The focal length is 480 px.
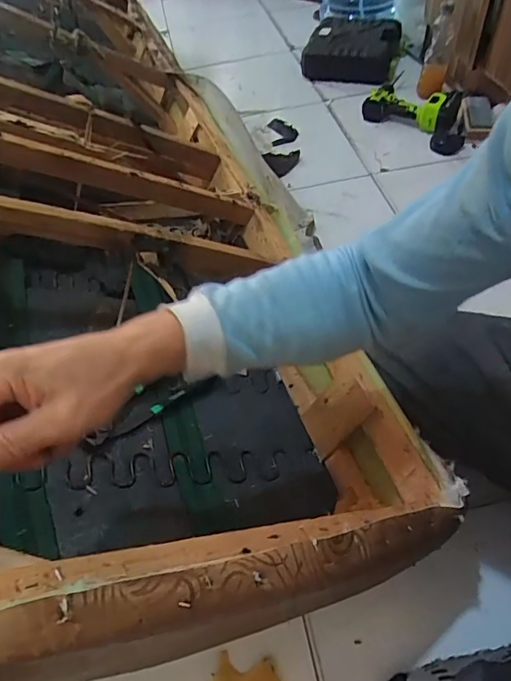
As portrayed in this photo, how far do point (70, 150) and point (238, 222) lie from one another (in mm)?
295

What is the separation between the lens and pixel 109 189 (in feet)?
2.41

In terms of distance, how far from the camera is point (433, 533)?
468 millimetres

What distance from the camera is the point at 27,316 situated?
622 mm

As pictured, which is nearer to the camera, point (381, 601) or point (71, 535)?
point (71, 535)

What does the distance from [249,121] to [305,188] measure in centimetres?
35.2

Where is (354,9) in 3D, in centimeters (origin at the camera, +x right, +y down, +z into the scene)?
(33.5, -112.5, 162.6)

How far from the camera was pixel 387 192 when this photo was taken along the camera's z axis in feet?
3.70

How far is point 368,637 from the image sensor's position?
569 mm

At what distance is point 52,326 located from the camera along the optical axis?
0.63 meters

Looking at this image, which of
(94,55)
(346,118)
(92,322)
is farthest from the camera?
(346,118)

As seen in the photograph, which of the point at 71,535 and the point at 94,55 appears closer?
the point at 71,535

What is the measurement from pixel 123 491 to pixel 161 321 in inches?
9.52

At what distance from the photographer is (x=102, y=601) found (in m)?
0.29

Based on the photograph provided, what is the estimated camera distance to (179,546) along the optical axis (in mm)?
357

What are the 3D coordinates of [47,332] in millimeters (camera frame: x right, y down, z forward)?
(-267, -10, 617)

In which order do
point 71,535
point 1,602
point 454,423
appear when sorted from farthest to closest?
point 454,423
point 71,535
point 1,602

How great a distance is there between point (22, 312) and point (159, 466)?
271 mm

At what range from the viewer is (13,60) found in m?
1.06

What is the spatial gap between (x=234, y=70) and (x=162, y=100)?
19.21 inches

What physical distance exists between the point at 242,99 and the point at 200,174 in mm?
637

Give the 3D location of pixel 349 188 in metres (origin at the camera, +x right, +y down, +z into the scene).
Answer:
(0.221, -0.355, 1.121)

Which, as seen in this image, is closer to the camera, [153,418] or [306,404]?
[153,418]
